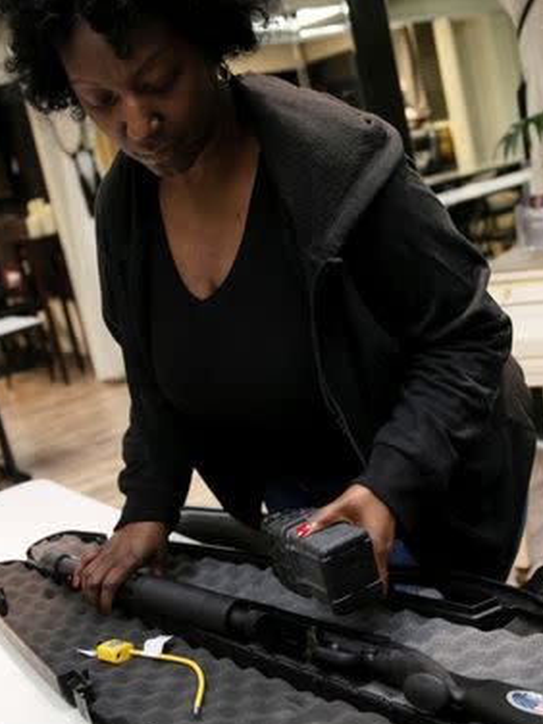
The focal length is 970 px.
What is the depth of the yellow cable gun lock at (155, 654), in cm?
123.1
